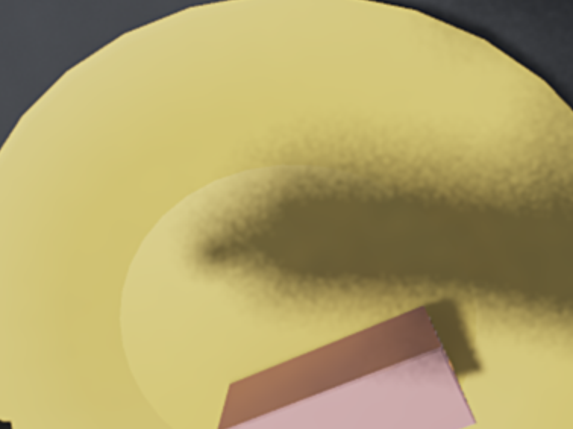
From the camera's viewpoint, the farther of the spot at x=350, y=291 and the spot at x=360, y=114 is the spot at x=350, y=291.
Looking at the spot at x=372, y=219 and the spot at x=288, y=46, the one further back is the spot at x=372, y=219.
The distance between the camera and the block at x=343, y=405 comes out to 16.9 centimeters.
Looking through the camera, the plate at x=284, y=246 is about 18.6 centimeters away.
